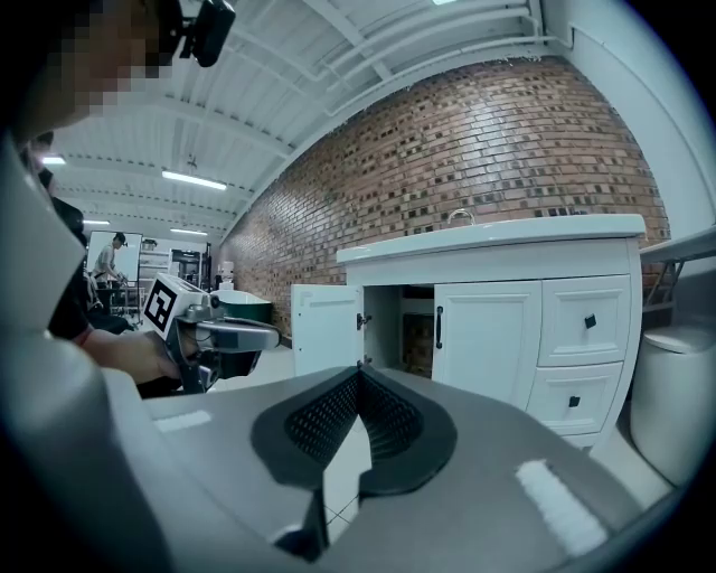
Q1. What's the distance from my viewpoint to the point at (278, 228)? No need to be exact.
A1. 2.1 m

Q2. What's the distance from my viewpoint to the point at (261, 205)? No need to be exact.
A2. 2.6 m

Q3. What's the distance from my viewpoint to the point at (324, 280)? No need to be exact.
A3. 1.5 m

Q4. What's the distance from my viewpoint to the point at (256, 200)? No need to be exact.
A4. 2.8 m

